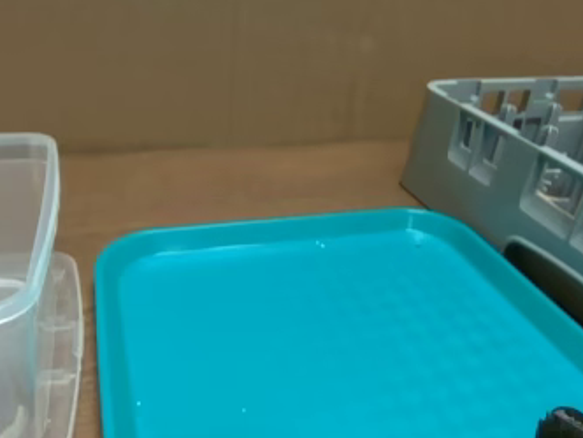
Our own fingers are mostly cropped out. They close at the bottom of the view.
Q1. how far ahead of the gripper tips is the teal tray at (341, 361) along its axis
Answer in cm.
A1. 20.8

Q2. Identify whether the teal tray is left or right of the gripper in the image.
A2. right

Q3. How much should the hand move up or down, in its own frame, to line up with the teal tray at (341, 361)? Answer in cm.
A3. 15.5 down

